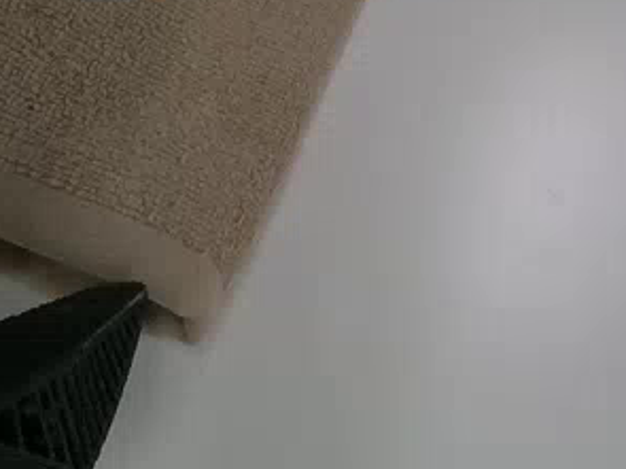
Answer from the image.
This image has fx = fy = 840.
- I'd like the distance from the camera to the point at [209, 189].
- Approximately 24.3 cm.
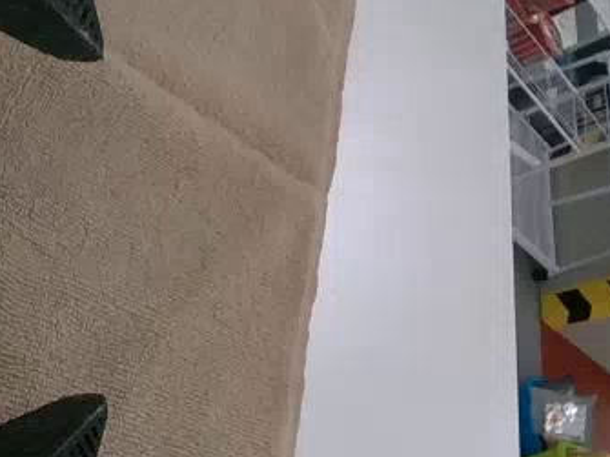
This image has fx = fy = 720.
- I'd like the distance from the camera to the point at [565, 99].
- Approximately 227.7 cm.
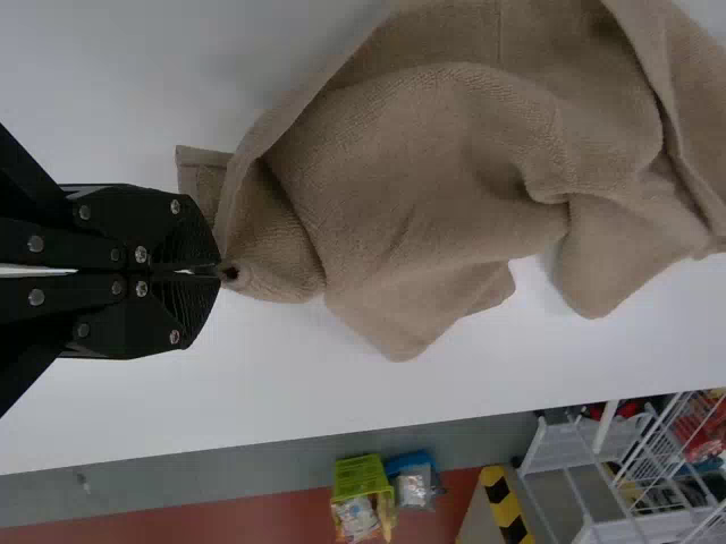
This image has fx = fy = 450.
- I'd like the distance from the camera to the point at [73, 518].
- Approximately 187.9 cm.
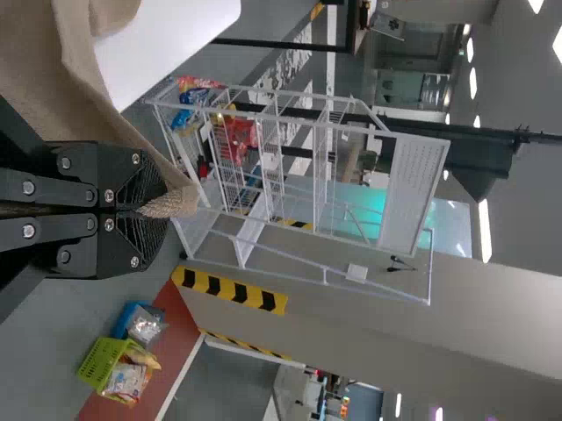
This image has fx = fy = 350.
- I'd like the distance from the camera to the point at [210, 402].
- Approximately 338.4 cm.
